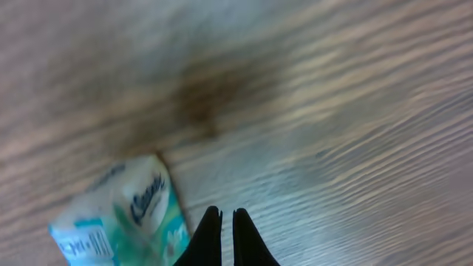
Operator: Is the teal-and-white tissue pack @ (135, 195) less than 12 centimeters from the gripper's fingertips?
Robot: Yep.
